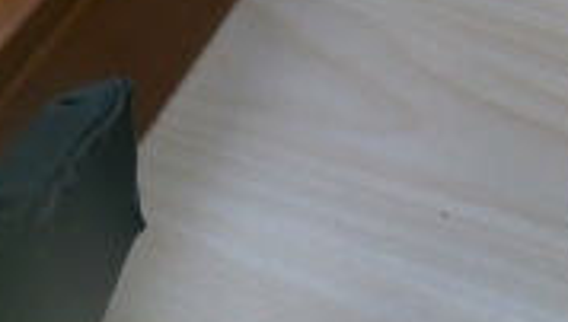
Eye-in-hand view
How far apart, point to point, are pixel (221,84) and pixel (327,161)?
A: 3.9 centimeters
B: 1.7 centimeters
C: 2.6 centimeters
A: 3.9 centimeters

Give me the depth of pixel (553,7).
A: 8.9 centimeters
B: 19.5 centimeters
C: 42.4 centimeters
B: 19.5 centimeters

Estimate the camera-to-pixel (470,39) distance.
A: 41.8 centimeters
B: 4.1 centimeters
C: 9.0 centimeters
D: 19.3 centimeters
D: 19.3 centimeters

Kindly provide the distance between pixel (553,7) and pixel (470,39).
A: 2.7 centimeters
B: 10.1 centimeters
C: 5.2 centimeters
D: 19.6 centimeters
A: 2.7 centimeters

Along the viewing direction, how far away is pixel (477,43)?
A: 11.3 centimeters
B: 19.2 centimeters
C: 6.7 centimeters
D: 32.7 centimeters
B: 19.2 centimeters

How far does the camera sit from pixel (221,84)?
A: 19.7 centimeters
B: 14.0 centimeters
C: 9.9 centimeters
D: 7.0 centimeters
A: 19.7 centimeters

